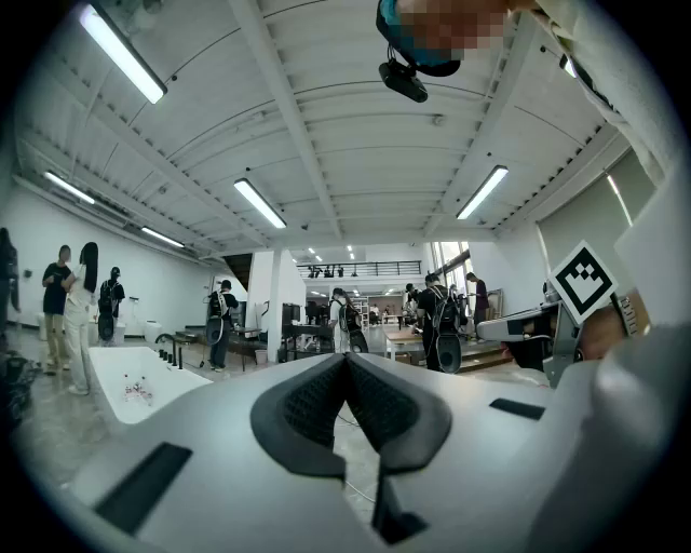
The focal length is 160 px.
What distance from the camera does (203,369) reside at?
6.949ft

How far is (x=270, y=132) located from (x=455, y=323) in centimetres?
307.0

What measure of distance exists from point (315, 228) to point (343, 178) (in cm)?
160.4

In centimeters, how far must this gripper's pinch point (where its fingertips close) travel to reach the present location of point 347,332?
256.8

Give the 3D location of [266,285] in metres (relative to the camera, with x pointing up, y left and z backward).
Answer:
(-0.295, 2.313, -4.534)

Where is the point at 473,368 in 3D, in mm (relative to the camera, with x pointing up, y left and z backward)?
(-1738, -2397, -2324)

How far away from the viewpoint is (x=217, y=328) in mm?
2421

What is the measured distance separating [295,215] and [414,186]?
7.181 ft

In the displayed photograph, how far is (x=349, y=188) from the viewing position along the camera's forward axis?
2325mm

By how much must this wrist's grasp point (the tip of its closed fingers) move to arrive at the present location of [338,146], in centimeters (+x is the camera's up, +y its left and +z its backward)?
(155.3, 7.8, -148.8)

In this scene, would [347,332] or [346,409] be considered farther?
[347,332]

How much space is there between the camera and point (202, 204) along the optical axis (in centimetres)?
208.6

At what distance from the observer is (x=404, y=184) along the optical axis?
86.17 inches

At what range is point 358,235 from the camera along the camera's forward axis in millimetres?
3753

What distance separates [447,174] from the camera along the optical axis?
1.894m

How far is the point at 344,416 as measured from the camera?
4.790 feet

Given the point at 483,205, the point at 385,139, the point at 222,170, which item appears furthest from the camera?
the point at 483,205

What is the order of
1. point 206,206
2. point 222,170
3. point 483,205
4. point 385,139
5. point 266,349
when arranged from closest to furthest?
point 385,139 < point 222,170 < point 206,206 < point 483,205 < point 266,349

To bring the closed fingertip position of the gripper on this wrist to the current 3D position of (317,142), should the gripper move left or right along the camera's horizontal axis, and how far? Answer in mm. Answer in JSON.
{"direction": "left", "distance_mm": 308}

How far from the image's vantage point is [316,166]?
1.773m

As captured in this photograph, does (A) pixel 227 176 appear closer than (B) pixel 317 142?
No

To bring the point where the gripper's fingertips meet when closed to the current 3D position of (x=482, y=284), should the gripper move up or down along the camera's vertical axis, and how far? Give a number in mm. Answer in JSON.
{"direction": "down", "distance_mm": 160}

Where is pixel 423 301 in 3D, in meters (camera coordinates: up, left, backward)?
(-0.347, -1.045, -2.015)

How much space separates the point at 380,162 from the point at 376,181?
0.364m

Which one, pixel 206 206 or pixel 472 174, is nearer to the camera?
pixel 472 174

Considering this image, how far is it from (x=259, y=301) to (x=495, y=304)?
6345 mm

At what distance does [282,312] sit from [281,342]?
74.6 centimetres
